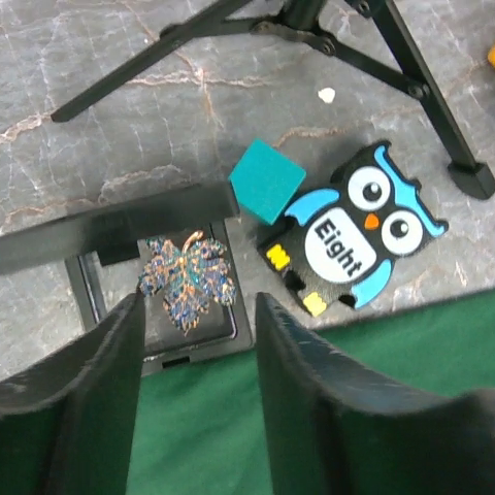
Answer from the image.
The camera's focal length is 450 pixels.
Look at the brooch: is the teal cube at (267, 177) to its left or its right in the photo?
Right
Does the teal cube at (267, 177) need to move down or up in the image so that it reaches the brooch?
Down
